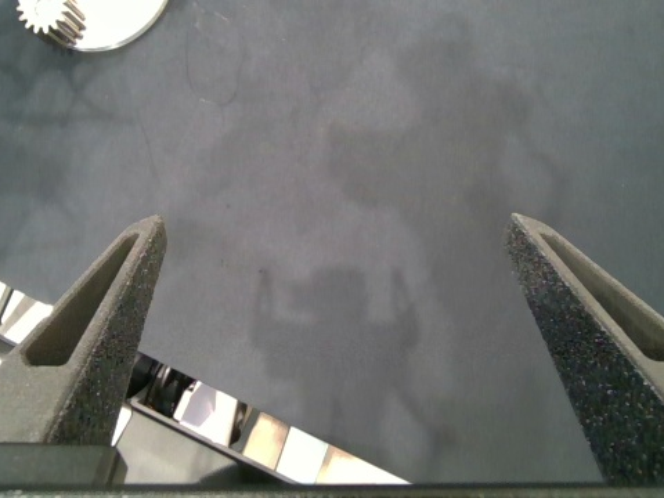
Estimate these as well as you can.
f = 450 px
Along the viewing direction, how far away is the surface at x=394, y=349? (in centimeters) 35.8 centimeters
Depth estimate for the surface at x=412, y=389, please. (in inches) 14.1 inches
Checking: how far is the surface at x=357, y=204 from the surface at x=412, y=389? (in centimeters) 15.2 centimeters
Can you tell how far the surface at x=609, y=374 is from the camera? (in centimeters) 8.9 centimeters
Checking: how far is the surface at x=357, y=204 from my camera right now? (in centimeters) 36.1 centimeters
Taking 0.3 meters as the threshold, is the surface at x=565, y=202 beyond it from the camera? yes
